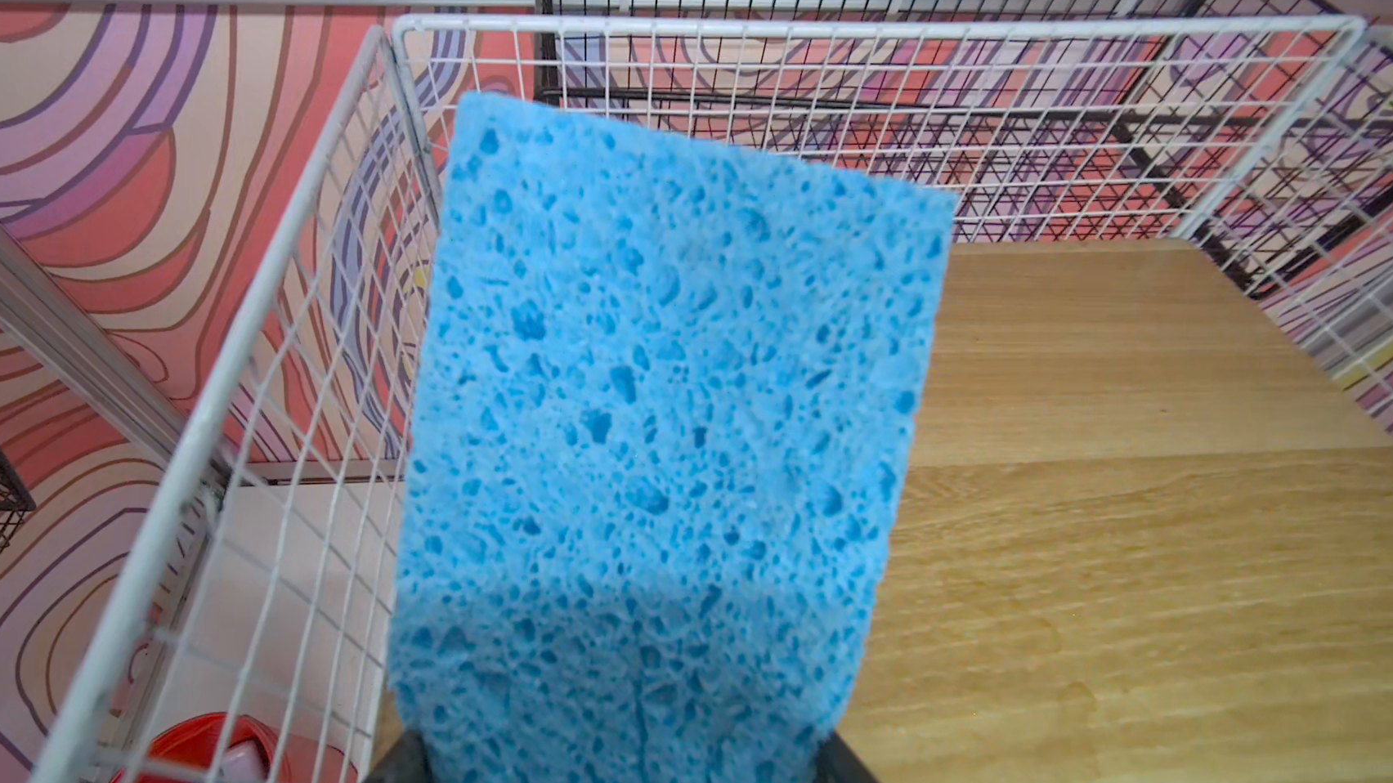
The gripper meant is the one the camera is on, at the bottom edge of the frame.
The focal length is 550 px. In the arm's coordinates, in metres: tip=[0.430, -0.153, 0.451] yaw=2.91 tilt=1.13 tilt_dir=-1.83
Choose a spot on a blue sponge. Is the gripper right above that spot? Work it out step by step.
Blue sponge: pixel (659, 427)
Going straight down, the gripper lands at: (607, 774)
Offset right in the picture ≈ 0.005 m
Offset up in the picture ≈ 0.028 m
Picture right, in the arm's axes = (cos(yaw), sin(yaw)) = (cos(2.91), sin(2.91)) = (-0.973, 0.230)
Picture up, in the arm's axes = (-sin(yaw), cos(yaw)) = (-0.230, -0.973)
Move = offset right · picture right + offset up · picture up = 0.005 · (-0.973, 0.230) + 0.028 · (-0.230, -0.973) = (-0.011, -0.026) m
Target = tip + move = (0.430, -0.153) + (-0.011, -0.026) = (0.419, -0.179) m
Length of the move = √((-0.011)² + (-0.026)²) = 0.028 m
Lined up (within 0.02 m)? 0.028 ≥ 0.02, so no
